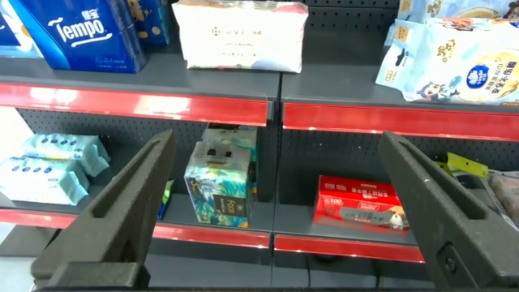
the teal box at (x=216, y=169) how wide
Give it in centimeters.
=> 13.8 centimeters.
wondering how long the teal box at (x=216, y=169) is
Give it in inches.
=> 8.0 inches.
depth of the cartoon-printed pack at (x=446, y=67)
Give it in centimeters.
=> 35.9 centimeters.
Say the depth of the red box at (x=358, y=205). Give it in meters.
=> 0.629 meters.
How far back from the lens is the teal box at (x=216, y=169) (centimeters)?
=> 57.1 centimeters.
